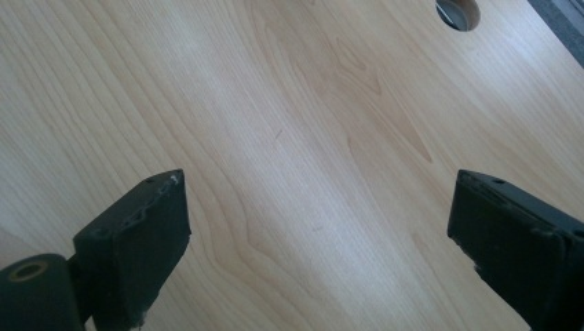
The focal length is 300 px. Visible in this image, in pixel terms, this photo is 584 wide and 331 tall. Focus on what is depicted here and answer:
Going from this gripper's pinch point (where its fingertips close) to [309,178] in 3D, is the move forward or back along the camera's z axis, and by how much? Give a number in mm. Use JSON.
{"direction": "forward", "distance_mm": 117}

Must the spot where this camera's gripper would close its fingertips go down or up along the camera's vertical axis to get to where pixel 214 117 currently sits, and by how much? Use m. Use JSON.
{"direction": "up", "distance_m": 0.042}

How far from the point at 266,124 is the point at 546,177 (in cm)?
25.8

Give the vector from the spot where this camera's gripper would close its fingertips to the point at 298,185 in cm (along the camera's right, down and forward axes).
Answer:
(-0.4, 0.9, 11.5)

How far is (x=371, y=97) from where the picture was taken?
0.255 m

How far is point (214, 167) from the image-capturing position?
0.716 feet

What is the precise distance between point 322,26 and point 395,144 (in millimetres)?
120

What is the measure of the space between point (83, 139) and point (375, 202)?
0.712ft

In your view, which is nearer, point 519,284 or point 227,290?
point 519,284

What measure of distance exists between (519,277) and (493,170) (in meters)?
0.234

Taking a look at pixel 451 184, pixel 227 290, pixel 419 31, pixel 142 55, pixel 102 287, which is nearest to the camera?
pixel 102 287

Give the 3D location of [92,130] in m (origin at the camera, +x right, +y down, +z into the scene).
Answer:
(-0.139, -0.024, 0.208)

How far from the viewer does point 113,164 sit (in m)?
0.206

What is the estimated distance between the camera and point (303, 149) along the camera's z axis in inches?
9.20

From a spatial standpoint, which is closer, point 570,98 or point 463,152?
point 463,152

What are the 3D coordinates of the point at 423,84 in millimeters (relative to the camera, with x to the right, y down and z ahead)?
(118, -72, 267)

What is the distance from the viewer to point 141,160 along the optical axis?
0.210 metres

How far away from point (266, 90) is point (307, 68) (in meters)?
0.041

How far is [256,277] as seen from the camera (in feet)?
0.684

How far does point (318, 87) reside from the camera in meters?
0.247

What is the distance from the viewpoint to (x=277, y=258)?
21.3cm

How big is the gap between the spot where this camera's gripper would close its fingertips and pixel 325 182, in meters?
0.121

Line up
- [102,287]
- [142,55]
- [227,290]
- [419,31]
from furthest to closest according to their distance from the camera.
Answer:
[419,31], [142,55], [227,290], [102,287]

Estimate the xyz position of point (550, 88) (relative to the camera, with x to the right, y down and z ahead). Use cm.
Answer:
(25.6, -7.5, 29.4)

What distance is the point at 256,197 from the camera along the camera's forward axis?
8.64 inches

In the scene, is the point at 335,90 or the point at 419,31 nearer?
the point at 335,90

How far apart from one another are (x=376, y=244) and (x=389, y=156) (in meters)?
0.072
